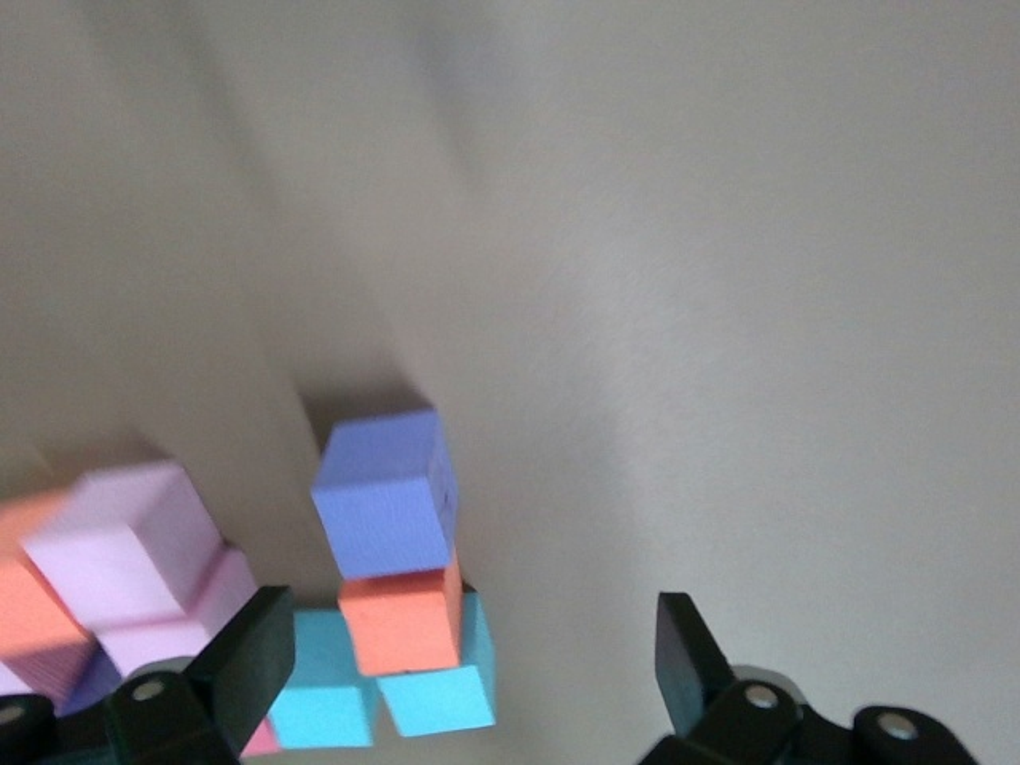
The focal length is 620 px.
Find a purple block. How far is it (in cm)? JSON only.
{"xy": [384, 493], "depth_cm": 30.2}
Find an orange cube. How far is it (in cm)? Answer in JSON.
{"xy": [37, 620], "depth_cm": 33.7}
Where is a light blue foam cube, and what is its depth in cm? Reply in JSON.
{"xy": [443, 700], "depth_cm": 38.7}
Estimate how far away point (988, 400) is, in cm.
35.8
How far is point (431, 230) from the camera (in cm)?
30.4
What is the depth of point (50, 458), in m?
0.360
